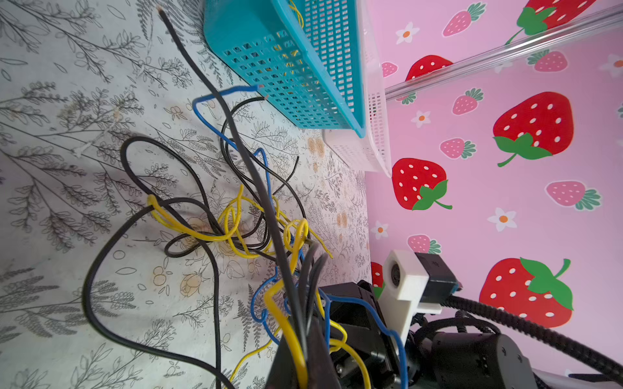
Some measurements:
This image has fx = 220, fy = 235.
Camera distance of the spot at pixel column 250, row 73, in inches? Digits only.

9.7

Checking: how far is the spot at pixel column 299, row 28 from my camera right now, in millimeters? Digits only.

171

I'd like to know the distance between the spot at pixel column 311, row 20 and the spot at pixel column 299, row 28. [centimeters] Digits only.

30.6

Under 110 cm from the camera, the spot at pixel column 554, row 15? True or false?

True

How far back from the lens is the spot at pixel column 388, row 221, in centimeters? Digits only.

77.5

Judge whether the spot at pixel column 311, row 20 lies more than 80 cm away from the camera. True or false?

False

